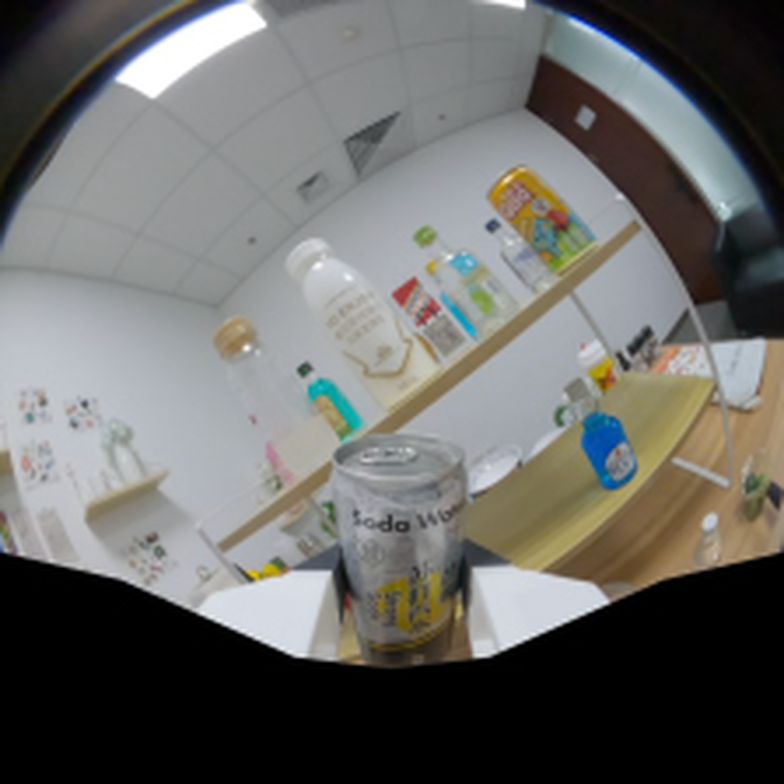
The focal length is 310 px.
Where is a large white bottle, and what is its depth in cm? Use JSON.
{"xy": [358, 320], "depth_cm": 20.5}
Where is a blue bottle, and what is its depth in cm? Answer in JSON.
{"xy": [607, 442], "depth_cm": 19.1}
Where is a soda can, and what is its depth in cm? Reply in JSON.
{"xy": [397, 498], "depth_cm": 8.9}
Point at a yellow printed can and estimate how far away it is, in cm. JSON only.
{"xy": [519, 197], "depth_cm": 18.7}
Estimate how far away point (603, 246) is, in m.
0.163
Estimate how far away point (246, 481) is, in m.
1.361
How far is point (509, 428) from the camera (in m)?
1.978
